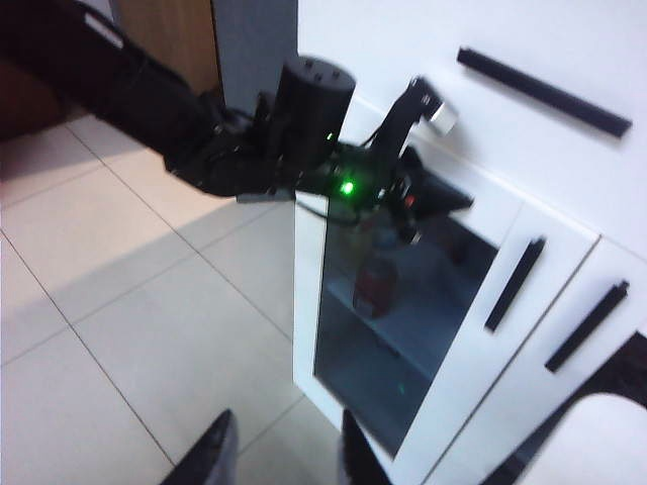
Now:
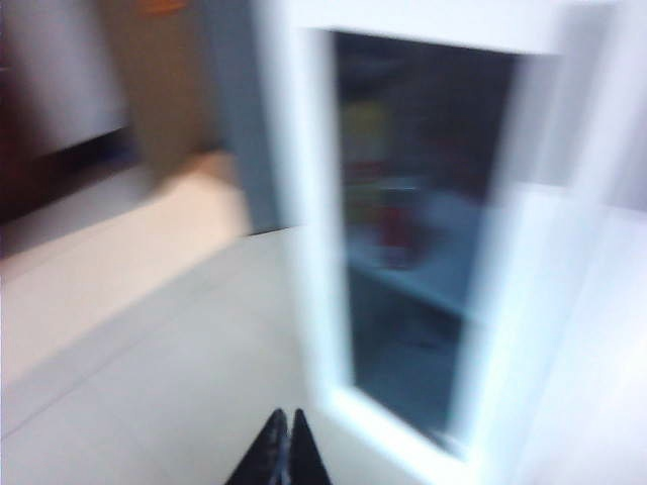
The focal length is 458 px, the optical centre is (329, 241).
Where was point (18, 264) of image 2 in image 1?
[17, 190]
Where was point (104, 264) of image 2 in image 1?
[102, 205]
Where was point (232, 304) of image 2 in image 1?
[219, 270]
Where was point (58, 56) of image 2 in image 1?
out of view
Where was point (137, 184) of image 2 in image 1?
hidden
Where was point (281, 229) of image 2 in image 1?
[274, 202]
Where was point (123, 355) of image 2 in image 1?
[116, 303]
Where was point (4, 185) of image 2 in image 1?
[6, 103]
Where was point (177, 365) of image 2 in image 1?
[165, 321]
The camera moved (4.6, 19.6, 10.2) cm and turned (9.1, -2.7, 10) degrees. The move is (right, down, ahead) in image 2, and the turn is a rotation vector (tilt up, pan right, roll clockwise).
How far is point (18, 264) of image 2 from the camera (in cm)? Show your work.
Same point in image 1: (17, 190)
Lens distortion: small
Without the rotation = (17, 190) rotated by (-9.1, 2.7, -10) degrees = (49, 315)
Parallax in y = 315 - 264 = 51 px
Pixels from centre = 315 - 241 = 74 px
Depth = (focal length · move down - pixels from centre · move ahead) / parallax = (458 · 19.6 - 74 · 10.2) / 51 = (8976.8 - 754.8) / 51 = 8222 / 51 = 161.2 cm
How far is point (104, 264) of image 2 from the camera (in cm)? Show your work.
Same point in image 1: (102, 205)
Lens distortion: small
Without the rotation = (102, 205) rotated by (-9.1, 2.7, -10) degrees = (130, 315)
Parallax in y = 315 - 264 = 51 px
Pixels from centre = 315 - 241 = 74 px
Depth = (focal length · move down - pixels from centre · move ahead) / parallax = (458 · 19.6 - 74 · 10.2) / 51 = (8976.8 - 754.8) / 51 = 8222 / 51 = 161.2 cm
